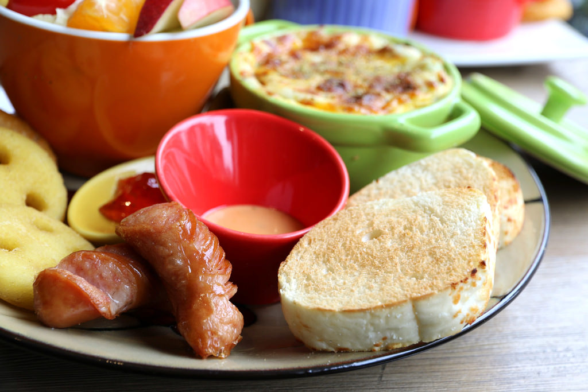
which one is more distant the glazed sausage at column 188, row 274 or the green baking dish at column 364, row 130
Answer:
the green baking dish
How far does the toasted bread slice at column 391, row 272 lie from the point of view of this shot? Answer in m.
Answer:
roughly 0.278 metres
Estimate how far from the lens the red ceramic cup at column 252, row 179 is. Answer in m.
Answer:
roughly 0.351 metres
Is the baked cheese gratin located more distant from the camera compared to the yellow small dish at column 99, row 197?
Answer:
yes
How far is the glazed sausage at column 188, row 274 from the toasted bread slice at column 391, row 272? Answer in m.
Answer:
roughly 0.070 metres
